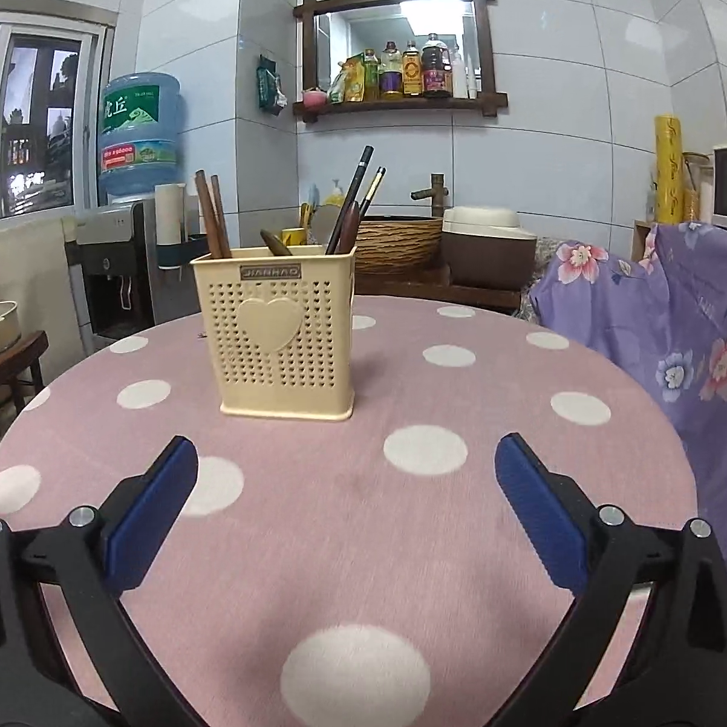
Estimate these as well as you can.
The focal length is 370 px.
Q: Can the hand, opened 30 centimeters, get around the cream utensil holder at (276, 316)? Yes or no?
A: Yes.
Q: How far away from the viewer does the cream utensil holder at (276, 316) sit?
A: Maybe 12.3 inches.
